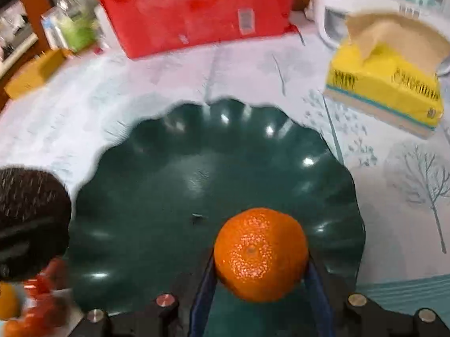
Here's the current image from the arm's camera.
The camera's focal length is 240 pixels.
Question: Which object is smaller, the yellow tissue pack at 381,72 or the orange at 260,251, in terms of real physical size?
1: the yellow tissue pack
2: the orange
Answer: 2

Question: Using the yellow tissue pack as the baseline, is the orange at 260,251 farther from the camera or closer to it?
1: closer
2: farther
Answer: 1

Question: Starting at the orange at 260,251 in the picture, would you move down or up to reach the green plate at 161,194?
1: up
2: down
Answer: 1

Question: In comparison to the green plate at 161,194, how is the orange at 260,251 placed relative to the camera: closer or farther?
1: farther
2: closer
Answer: 2

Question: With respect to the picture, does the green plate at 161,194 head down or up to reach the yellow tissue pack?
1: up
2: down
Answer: 1

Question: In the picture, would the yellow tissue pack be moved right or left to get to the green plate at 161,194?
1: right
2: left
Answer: 2

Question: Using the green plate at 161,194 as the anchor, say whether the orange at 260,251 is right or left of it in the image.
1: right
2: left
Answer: 1

